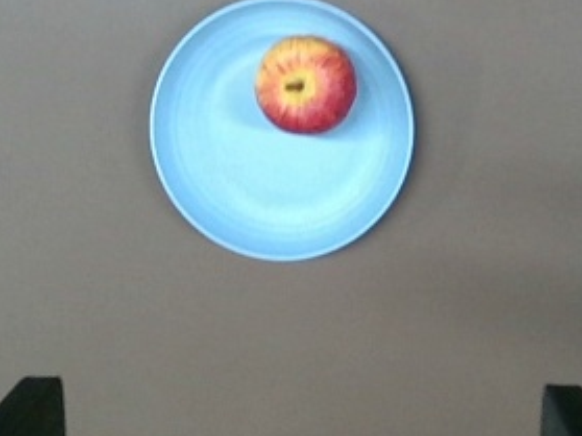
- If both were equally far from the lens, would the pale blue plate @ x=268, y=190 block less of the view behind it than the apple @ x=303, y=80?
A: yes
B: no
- B
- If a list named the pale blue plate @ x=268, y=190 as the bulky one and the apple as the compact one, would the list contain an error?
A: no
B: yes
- A
